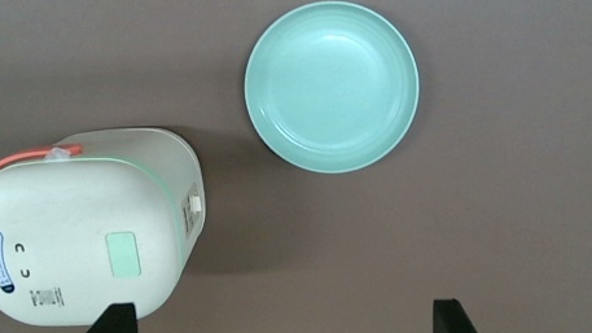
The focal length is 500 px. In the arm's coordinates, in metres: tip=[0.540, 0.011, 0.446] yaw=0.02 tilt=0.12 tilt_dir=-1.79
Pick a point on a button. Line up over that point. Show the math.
Button: at (122, 245)
Where the gripper would land: (325, 75)
Error right in the picture ≈ -0.181 m
Error up in the picture ≈ -0.123 m
Picture right, in the arm's axes = (cos(yaw), sin(yaw)) = (cos(0.02), sin(0.02)) = (1.000, 0.020)
Picture up, in the arm's axes = (-sin(yaw), cos(yaw)) = (-0.020, 1.000)
Move = error right * picture right + error up * picture up = -0.181 * (1.000, 0.020) + (-0.123) * (-0.020, 1.000) = (-0.179, -0.127) m
Target = tip + move = (0.540, 0.011) + (-0.179, -0.127) = (0.361, -0.116) m
Distance to move = sqrt((-0.179)^2 + (-0.127)^2) = 0.219 m
Lined up already (within 0.02 m)? 0.219 >= 0.02, so no
